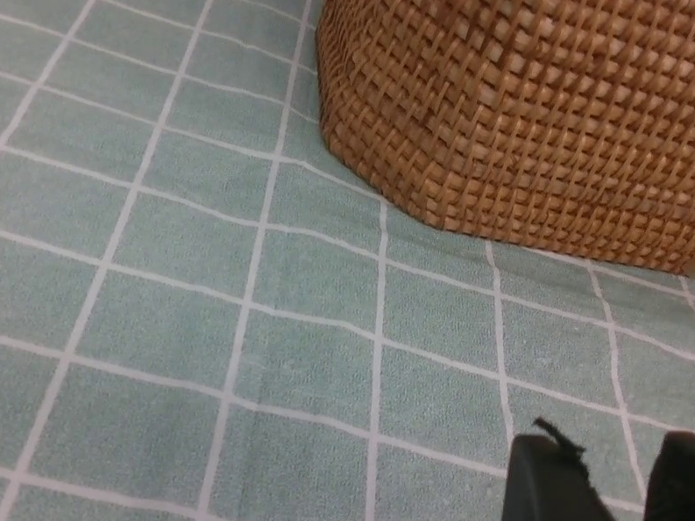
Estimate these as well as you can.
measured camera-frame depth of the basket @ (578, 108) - 0.293 metres
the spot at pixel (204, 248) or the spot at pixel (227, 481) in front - the spot at pixel (227, 481)
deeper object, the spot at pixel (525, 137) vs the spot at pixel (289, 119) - the spot at pixel (289, 119)
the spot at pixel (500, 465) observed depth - 0.255 metres
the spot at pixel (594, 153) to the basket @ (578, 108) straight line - 0.024 metres
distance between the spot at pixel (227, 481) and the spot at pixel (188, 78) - 0.196 metres
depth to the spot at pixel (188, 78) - 0.347 metres
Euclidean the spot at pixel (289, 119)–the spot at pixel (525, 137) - 0.106 metres
